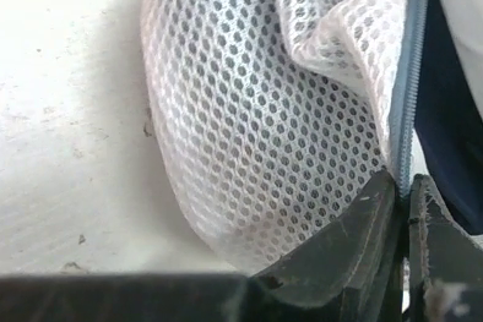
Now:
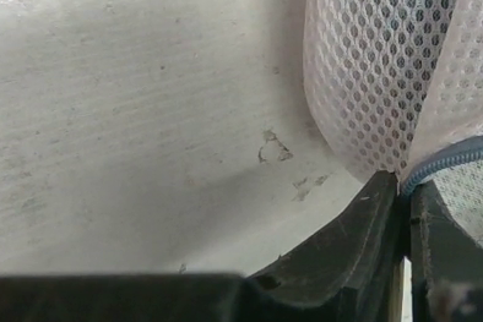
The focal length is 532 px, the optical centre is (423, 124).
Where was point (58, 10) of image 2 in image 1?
out of view
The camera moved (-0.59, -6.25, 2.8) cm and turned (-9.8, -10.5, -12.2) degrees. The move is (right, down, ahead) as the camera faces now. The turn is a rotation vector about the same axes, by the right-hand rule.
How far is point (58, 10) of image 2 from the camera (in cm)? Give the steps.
Match in image 1: out of view, so can't triangulate
Depth ≈ 14.1 cm
